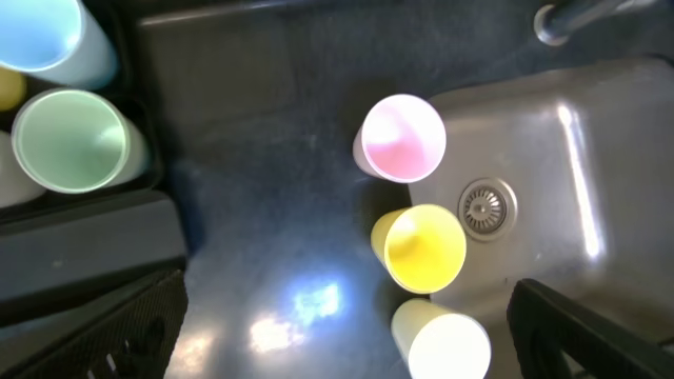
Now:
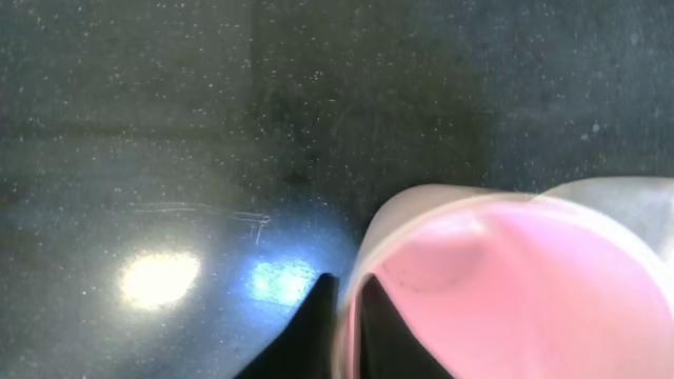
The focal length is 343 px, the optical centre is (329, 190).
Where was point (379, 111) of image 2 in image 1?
[344, 90]
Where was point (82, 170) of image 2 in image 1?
[239, 136]
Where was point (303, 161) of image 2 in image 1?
[320, 116]
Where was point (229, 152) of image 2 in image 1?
[291, 118]
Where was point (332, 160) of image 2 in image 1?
[331, 113]
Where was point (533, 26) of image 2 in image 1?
[395, 45]
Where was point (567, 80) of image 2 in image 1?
[417, 61]
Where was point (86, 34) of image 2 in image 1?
[234, 87]
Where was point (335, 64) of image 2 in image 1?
[322, 77]
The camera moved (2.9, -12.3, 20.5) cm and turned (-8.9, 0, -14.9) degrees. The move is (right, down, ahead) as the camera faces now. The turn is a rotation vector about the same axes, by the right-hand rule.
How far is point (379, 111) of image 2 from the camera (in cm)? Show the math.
Same point in image 1: (344, 90)
Lens distortion: small
Without the rotation = (344, 90) rotated by (8.9, 0, 14.9) degrees = (379, 37)
Disparity in y = 37 - 111 = -74 px
Pixels from centre = 37 - 190 = -153 px
Depth = (focal length · move down - pixels from centre · move ahead) / disparity = (343 · (-12.3) - (-153) · 20.5) / (-74) = (-4218.9 - (-3136.5)) / (-74) = -1082.4 / (-74) = 14.6 cm
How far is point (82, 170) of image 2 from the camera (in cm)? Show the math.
Same point in image 1: (239, 136)
Lens distortion: small
Without the rotation = (239, 136) rotated by (8.9, 0, 14.9) degrees = (260, 57)
Disparity in x = 260 - 82 = 178 px
Pixels from centre = 260 - 329 = -69 px
Depth = (focal length · move right - pixels from centre · move ahead) / disparity = (343 · 2.9 - (-69) · 20.5) / 178 = (994.7 - (-1414.5)) / 178 = 2409.2 / 178 = 13.5 cm
